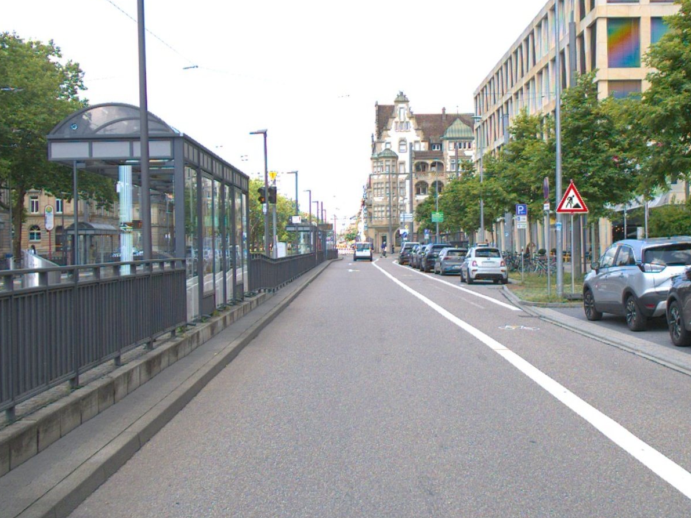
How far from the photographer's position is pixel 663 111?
22464mm

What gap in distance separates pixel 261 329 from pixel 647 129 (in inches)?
511

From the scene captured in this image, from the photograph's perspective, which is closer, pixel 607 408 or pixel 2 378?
pixel 2 378

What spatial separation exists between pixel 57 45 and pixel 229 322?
68.2 meters

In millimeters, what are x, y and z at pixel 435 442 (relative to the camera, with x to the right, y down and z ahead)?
(713, 1392, 7447)

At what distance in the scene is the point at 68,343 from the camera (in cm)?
745

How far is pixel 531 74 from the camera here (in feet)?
257

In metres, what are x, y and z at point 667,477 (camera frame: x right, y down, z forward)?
(2.18, 1.41, 6.30)

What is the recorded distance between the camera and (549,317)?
68.8 ft

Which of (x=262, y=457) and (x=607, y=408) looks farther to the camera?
(x=607, y=408)

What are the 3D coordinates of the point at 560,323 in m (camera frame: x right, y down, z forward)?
(4.43, 1.28, 19.22)

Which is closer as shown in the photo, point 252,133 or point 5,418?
point 5,418

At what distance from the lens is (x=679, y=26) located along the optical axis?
23.9 metres

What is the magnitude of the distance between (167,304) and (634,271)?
9224 mm

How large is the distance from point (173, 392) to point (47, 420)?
8.55ft

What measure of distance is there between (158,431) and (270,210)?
68.0ft

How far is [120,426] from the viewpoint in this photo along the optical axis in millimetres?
7350

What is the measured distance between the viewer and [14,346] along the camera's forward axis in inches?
245

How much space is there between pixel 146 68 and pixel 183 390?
413cm

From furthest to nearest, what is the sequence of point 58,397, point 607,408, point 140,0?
point 140,0
point 607,408
point 58,397

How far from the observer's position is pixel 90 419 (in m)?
7.46

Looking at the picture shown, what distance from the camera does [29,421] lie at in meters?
6.23

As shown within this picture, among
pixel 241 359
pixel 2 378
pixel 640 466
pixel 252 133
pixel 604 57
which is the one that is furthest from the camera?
pixel 604 57
